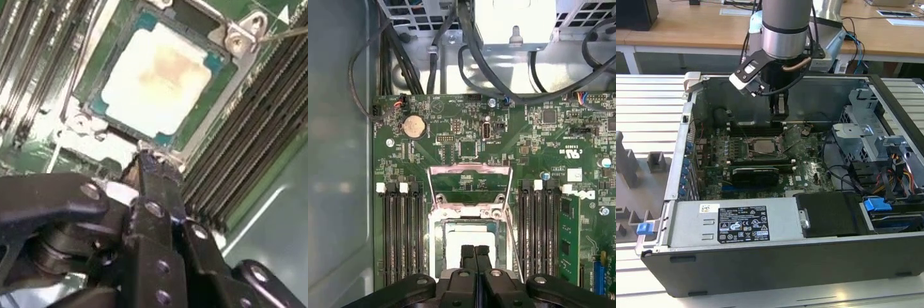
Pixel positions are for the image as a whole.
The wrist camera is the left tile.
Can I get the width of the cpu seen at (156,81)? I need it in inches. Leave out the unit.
1.7

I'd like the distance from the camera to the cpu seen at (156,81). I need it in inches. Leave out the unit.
8.0

